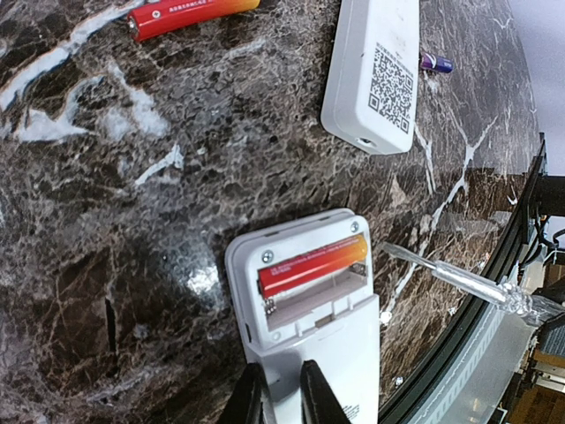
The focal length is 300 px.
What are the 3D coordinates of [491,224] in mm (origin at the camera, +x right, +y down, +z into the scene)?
(199, 11, 230)

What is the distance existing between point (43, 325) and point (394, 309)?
155mm

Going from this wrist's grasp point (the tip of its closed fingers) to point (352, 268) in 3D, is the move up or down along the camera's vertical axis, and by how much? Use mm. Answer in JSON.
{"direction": "up", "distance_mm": 33}

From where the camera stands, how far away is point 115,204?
7.5cm

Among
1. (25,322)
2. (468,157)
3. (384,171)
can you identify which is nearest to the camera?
(25,322)

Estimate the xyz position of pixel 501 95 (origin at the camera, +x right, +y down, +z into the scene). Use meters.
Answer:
(0.244, -0.126, 0.246)

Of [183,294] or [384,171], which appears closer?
[183,294]

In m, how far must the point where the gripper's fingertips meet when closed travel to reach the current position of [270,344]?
0.013

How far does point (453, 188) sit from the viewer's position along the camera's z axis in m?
0.176

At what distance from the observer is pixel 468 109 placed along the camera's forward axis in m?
0.188

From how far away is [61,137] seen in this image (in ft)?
0.213

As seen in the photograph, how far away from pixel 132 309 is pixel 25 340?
1.42 inches

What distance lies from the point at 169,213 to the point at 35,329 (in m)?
0.054

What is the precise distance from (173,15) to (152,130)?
0.034 meters

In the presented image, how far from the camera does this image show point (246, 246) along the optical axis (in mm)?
88

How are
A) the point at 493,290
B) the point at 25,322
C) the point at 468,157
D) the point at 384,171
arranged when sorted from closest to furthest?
the point at 25,322
the point at 493,290
the point at 384,171
the point at 468,157

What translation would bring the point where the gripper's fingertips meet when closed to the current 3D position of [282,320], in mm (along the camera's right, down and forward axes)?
(0, -20, 1)

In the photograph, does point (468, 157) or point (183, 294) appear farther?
point (468, 157)

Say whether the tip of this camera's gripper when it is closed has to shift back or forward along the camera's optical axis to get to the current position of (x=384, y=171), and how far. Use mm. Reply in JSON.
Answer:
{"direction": "forward", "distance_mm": 41}

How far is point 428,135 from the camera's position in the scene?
0.154 meters

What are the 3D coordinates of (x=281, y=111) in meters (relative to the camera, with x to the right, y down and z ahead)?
(0.002, -0.035, 0.101)

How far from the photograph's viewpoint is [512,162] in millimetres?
269

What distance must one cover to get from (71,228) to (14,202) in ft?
0.059

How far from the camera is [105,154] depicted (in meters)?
0.072

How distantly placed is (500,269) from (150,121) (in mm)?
356

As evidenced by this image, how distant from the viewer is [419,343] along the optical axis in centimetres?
17.1

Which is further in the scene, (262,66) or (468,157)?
(468,157)
